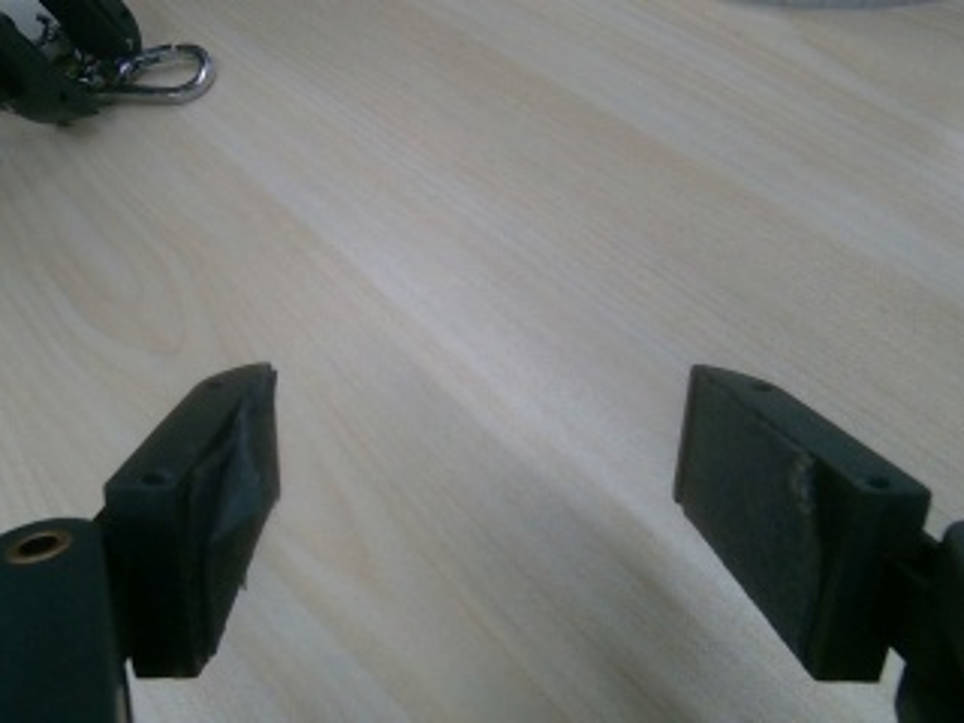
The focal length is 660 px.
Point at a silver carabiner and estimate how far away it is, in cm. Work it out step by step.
Location: (125, 91)
Edges: (106, 73), (215, 73)
Size in the image = 215 - 106 = 109 px
Actual size ≈ 3.7 cm
Distance = focal length · actual size / size in the image = 660 · 3.7 / 109 = 22.4 cm
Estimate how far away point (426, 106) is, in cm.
19.3
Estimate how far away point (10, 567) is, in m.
0.061
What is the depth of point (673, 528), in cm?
12.9
